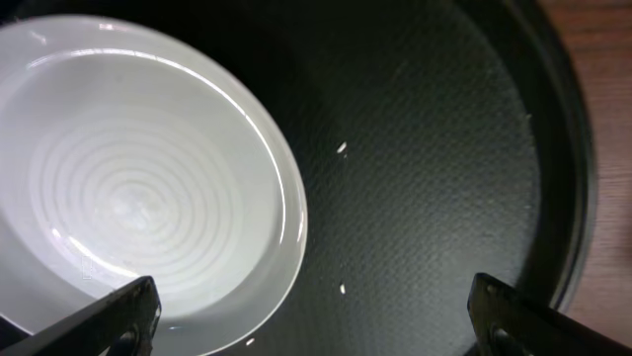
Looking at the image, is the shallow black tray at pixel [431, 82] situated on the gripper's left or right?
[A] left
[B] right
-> [B] right
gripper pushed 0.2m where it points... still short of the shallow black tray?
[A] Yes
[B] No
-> [B] No
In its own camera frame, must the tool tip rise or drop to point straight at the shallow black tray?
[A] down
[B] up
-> [B] up
